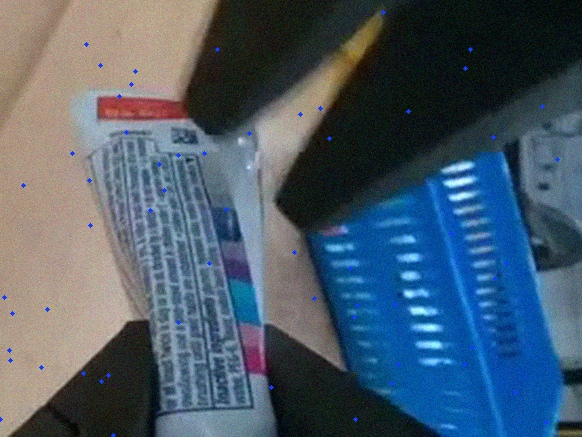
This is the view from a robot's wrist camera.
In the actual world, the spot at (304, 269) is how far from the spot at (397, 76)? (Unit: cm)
About 15.2 cm
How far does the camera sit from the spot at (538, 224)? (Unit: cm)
About 55.3 cm
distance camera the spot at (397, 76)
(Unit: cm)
About 13.2 cm
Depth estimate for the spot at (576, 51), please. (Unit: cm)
About 12.8 cm
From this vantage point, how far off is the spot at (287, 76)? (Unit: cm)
About 9.8 cm
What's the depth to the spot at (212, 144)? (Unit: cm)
About 10.6 cm
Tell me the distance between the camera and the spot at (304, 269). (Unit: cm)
About 27.6 cm
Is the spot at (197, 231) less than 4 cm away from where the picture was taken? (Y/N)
N
